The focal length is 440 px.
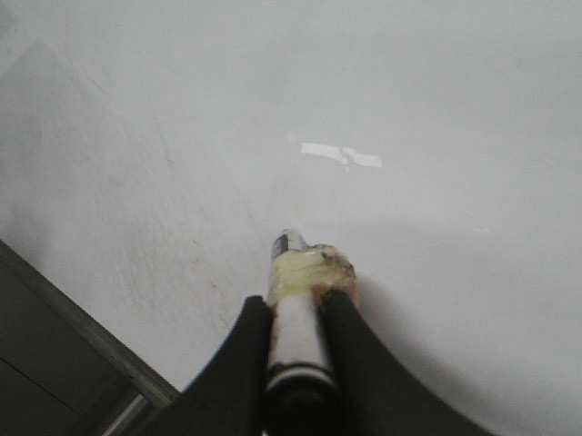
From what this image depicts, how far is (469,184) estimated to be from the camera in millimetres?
154

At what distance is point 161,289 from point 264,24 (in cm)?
16.8

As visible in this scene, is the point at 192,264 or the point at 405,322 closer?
the point at 405,322

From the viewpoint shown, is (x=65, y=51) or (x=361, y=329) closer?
(x=361, y=329)

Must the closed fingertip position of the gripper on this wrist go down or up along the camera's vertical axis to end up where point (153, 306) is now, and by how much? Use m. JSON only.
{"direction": "down", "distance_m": 0.031}

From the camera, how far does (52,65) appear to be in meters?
0.337

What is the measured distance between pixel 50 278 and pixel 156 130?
205 millimetres

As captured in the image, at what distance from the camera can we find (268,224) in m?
0.216

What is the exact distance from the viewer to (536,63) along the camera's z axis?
137mm

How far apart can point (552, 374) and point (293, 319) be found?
9.8cm

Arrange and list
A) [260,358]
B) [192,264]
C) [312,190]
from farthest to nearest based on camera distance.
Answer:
1. [192,264]
2. [312,190]
3. [260,358]

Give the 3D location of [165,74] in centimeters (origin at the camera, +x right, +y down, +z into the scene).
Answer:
(-7.4, -7.7, 25.5)

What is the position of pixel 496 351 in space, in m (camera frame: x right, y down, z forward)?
(0.069, 0.049, 0.153)

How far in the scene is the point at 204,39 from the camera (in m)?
0.232

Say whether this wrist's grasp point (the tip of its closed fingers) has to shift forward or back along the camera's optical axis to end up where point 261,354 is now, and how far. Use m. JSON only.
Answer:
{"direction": "back", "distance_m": 0.031}

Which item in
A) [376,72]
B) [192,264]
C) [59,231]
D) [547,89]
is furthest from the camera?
[59,231]

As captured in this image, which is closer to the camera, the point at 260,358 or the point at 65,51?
the point at 260,358

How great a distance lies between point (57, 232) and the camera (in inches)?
14.23

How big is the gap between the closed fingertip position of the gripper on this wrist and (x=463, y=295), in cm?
7.2

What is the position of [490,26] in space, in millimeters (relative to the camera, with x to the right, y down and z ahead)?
(63, -59, 145)

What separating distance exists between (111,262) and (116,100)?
0.112 metres

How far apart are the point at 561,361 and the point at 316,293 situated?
0.087m

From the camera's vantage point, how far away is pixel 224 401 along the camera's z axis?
69mm

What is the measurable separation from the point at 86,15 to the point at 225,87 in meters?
0.145

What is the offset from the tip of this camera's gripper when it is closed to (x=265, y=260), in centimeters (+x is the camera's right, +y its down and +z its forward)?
(-1.5, -0.6, 10.3)

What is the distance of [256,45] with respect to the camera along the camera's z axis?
0.688 feet

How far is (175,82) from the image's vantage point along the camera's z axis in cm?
24.9
